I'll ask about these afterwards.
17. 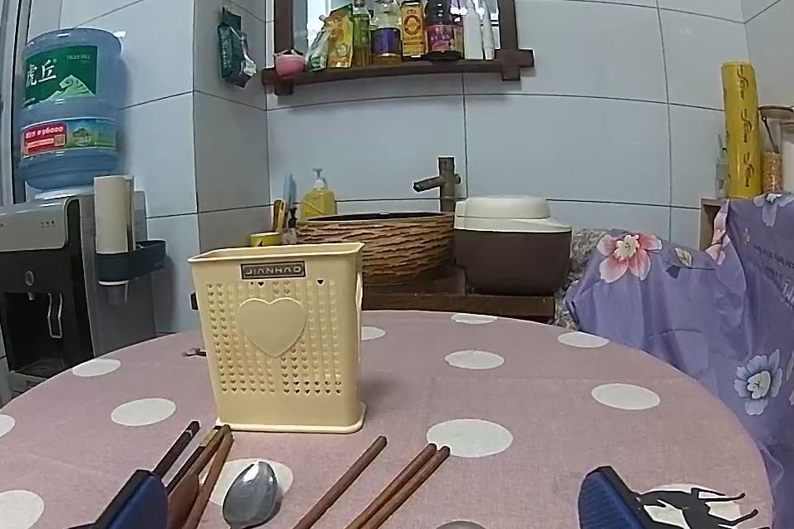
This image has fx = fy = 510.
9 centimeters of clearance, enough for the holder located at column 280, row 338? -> No.
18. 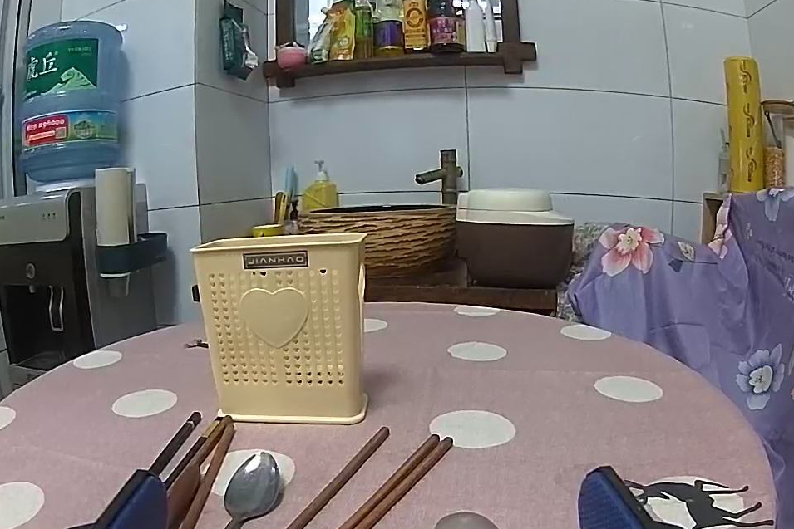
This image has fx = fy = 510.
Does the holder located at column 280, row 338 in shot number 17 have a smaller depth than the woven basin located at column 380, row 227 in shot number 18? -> Yes.
